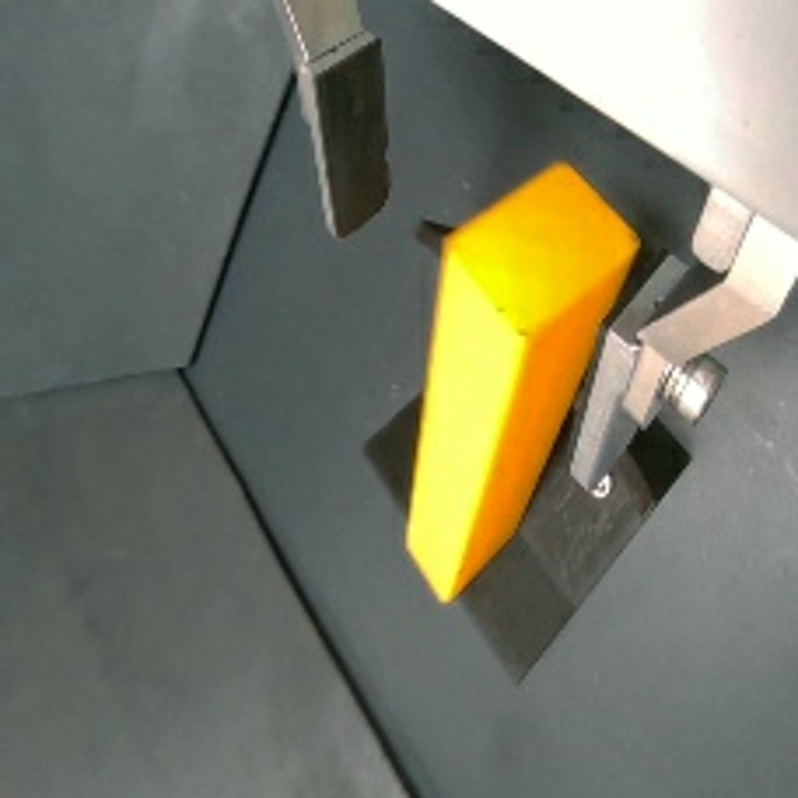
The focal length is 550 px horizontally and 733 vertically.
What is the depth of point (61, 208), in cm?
37.2
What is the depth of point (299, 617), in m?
0.368
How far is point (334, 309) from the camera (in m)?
0.345
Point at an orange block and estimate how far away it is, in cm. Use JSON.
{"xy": [526, 288], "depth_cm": 14.1}
